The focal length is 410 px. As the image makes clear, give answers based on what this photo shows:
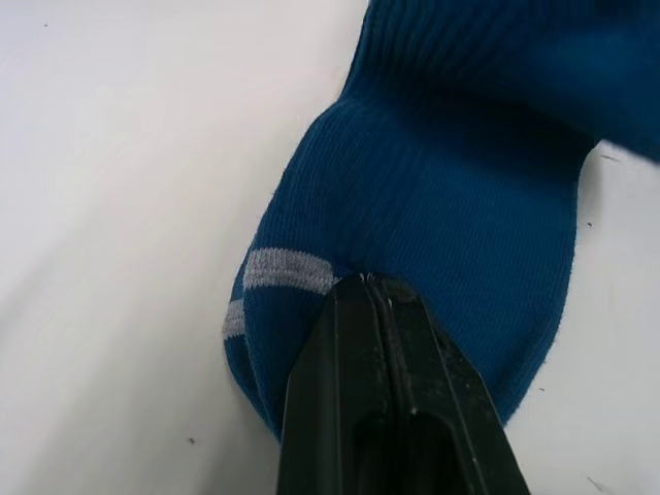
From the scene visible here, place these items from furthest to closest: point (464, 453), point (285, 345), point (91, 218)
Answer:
1. point (91, 218)
2. point (285, 345)
3. point (464, 453)

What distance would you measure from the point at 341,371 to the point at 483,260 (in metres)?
0.054

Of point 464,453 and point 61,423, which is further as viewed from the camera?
point 61,423

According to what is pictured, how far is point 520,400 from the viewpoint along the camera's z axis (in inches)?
3.52

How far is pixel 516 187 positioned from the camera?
0.107 metres

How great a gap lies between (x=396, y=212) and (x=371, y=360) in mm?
46

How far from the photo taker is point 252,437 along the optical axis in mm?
85

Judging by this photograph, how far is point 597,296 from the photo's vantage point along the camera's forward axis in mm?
104

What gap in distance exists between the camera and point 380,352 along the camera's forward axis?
0.211 feet

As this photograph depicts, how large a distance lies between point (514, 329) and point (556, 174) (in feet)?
0.154

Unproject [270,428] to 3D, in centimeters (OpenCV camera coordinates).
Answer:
(-1.1, 3.5, 7.7)

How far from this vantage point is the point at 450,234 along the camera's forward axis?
0.330ft

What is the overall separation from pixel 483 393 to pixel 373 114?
6.9 centimetres

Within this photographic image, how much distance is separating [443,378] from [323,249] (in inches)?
1.52

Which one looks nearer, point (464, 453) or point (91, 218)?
point (464, 453)

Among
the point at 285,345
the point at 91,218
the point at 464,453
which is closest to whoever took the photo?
the point at 464,453

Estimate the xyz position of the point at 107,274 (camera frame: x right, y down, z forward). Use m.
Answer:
(-0.054, 0.007, 0.098)

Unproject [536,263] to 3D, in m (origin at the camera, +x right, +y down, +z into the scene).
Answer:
(0.051, 0.004, 0.100)

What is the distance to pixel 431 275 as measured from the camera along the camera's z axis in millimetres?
97

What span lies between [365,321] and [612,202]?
89 mm

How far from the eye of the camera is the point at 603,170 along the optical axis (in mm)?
115

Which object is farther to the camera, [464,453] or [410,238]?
[410,238]

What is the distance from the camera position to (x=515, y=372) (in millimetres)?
89
